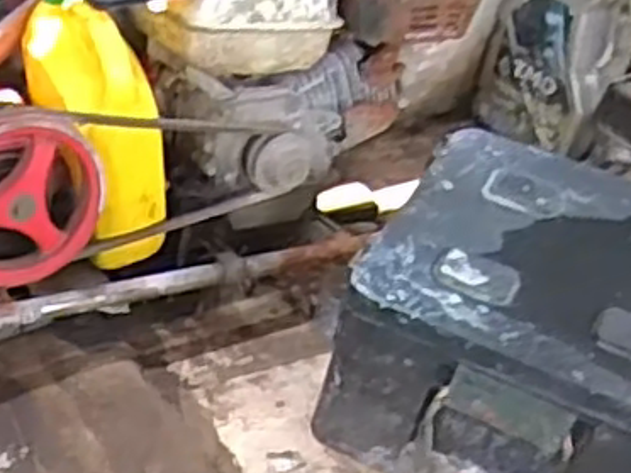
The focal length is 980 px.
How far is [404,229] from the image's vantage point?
109.9 centimetres

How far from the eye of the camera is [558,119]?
5.338 ft

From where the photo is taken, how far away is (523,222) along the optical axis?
1148mm

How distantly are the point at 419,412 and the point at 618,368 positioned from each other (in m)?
0.195

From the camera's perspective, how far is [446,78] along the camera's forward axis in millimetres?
1716

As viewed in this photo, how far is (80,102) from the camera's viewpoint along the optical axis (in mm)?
1015

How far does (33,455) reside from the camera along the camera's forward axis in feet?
3.311

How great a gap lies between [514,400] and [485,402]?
0.030 metres

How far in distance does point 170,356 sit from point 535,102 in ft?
2.464

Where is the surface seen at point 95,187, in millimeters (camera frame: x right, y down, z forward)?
(-231, -53, 1017)

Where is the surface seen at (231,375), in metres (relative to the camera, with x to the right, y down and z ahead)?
(-0.105, 0.169, 1.196)

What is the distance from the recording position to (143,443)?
104.1 cm

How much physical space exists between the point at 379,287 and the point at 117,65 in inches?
13.57

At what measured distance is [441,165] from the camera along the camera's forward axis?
1.217 m

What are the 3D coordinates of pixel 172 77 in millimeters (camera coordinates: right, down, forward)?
(-178, -193, 1203)

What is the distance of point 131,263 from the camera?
1.180 meters

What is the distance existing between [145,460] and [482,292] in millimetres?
383

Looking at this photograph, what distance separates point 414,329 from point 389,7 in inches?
15.09
